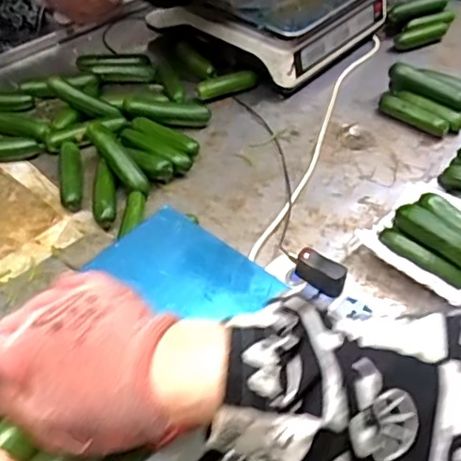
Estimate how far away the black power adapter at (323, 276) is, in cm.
63.9
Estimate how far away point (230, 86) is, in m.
0.931
